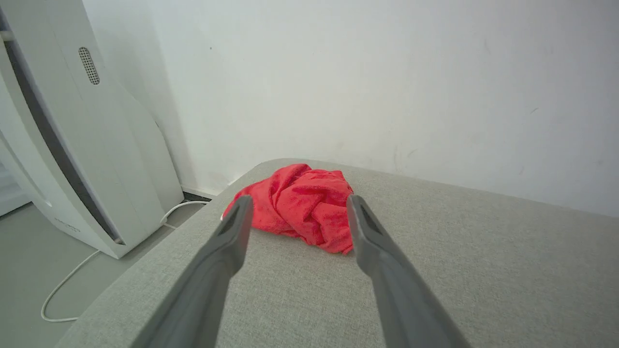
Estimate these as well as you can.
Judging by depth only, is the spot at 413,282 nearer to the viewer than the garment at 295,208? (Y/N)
Y

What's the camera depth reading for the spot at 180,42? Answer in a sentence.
It's 682 mm away.

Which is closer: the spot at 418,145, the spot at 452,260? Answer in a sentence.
The spot at 452,260 is nearer.

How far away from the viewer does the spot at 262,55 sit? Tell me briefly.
607 mm or so.

